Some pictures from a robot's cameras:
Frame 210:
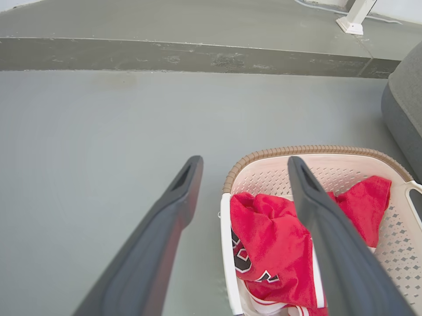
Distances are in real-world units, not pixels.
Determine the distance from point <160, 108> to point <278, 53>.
12.0 in
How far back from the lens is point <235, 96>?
19.3 in
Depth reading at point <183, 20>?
19.4 in
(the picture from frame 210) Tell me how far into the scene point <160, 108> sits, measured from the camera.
17.8 in
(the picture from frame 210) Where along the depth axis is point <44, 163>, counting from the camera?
14.8 in
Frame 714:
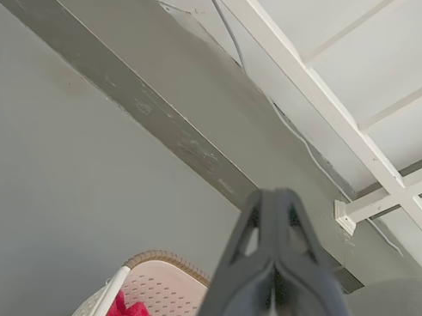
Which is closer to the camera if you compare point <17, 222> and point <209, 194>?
point <17, 222>
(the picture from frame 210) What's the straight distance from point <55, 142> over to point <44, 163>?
1.6 in
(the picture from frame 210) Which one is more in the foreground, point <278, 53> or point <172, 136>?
point <172, 136>
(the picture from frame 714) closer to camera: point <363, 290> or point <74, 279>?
point <74, 279>
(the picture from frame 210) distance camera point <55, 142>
15.5 in
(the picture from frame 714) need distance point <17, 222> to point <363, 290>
22.1 in
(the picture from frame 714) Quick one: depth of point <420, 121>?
40.8 in
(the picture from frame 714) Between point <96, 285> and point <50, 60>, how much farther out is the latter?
5.1 in
